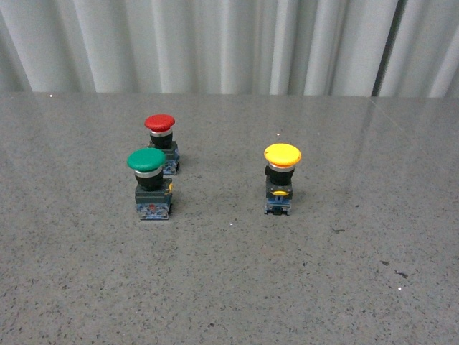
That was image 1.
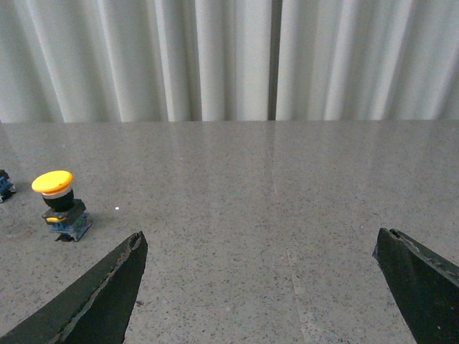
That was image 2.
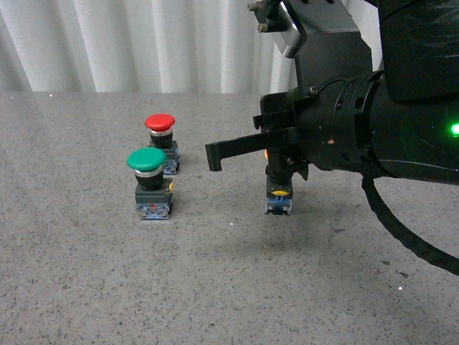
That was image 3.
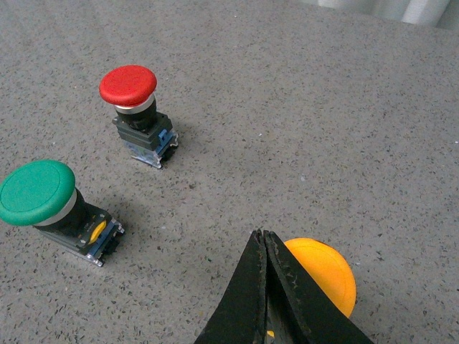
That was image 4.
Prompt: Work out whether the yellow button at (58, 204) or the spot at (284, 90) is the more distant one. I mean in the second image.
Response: the spot at (284, 90)

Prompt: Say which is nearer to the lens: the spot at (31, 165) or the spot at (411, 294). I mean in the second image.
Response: the spot at (411, 294)

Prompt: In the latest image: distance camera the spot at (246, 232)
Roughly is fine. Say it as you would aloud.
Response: twenty-one centimetres

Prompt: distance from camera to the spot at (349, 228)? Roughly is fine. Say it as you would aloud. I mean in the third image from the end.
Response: thirty-five centimetres

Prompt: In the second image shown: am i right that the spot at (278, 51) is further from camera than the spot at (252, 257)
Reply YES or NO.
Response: YES

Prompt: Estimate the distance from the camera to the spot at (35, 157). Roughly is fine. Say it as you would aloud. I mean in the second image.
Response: fifty-two centimetres

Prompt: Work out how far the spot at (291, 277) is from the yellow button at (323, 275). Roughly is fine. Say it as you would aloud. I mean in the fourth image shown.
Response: five centimetres

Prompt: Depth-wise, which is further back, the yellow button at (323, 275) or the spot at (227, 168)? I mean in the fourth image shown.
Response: the spot at (227, 168)

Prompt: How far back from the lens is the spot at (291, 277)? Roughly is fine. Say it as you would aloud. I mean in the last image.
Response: seven centimetres

